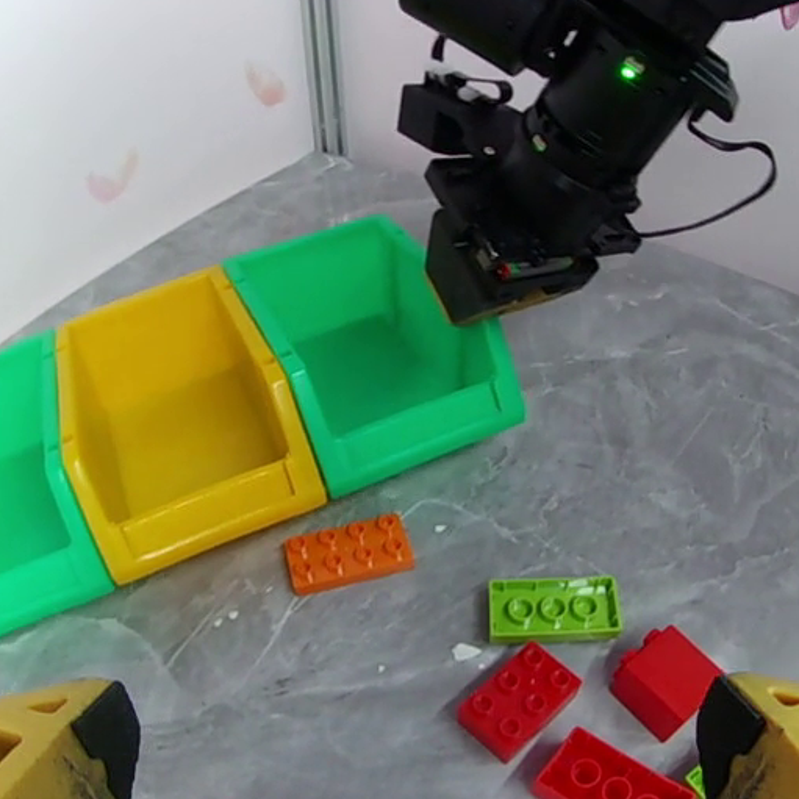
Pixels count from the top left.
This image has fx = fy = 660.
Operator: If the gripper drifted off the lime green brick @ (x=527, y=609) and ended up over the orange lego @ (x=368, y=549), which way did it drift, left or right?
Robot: left
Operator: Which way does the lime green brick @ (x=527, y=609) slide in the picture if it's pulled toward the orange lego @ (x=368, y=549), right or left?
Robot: left
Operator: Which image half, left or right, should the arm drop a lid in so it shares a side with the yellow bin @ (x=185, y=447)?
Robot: left
